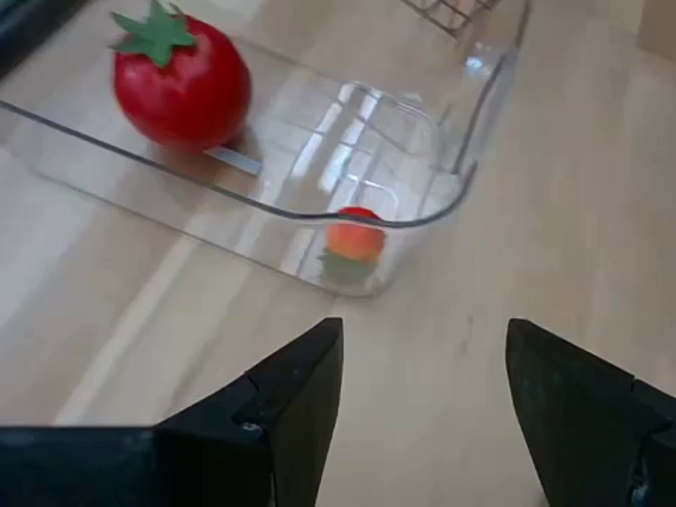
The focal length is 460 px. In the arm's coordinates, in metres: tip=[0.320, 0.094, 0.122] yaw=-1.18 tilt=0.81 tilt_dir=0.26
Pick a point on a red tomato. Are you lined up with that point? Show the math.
Red tomato: pixel (183, 100)
Where the gripper would land if it went straight down: (371, 411)
Offset right in the picture ≈ -0.101 m
Offset up in the picture ≈ 0.136 m
Picture right, in the arm's axes = (cos(yaw), sin(yaw)) = (cos(-1.18), sin(-1.18)) = (0.381, -0.925)
Picture up, in the arm's axes = (-sin(yaw), cos(yaw)) = (0.925, 0.381)
Move = offset right × picture right + offset up × picture up = -0.101 × (0.381, -0.925) + 0.136 × (0.925, 0.381) = (0.087, 0.145) m
Target = tip + move = (0.320, 0.094) + (0.087, 0.145) = (0.407, 0.239) m
Length of the move = √(0.087² + 0.145²) = 0.169 m
Lined up (within 0.02 m)? 0.169 ≥ 0.02, so no
